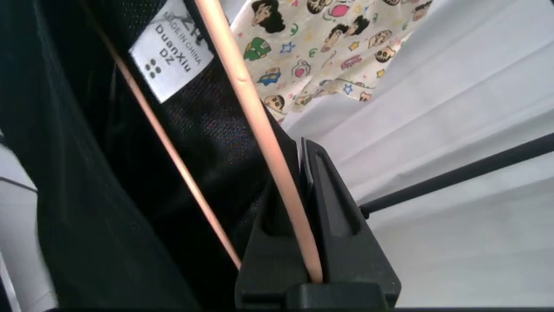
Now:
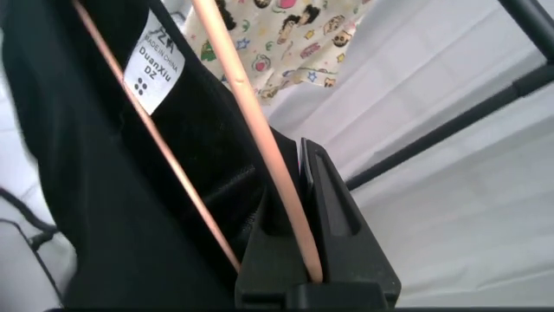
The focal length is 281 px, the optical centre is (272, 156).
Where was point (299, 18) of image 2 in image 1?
[347, 28]
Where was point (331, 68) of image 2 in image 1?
[368, 83]
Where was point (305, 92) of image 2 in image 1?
[336, 103]
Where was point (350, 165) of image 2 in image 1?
[368, 184]
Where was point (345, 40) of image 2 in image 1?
[388, 56]
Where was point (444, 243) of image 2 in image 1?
[460, 279]
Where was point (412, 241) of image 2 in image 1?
[425, 272]
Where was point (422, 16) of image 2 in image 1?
[470, 41]
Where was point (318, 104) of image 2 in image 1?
[346, 117]
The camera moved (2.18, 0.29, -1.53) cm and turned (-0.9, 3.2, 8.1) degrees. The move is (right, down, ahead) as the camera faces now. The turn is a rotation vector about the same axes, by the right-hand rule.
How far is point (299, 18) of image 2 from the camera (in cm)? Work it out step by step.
Match in image 1: (347, 28)
Lens distortion: small
Corrected for the turn = (347, 28) rotated by (0.9, -3.2, -8.1) degrees = (312, 16)
Parallax in x = 312 - 299 = 13 px
Pixels from centre = 312 - 272 = 40 px
Depth = (focal length · move right - pixels from centre · move ahead) / parallax = (281 · 2.18 - 40 · (-1.53)) / 13 = (612.58 - (-61.2)) / 13 = 673.78 / 13 = 51.8 cm
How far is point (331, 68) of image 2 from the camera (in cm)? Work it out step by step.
Match in image 1: (368, 83)
Lens distortion: small
Corrected for the turn = (368, 83) rotated by (0.9, -3.2, -8.1) degrees = (340, 68)
Parallax in x = 340 - 331 = 9 px, too small to triangulate
Depth by eye ≈ 72.8 cm
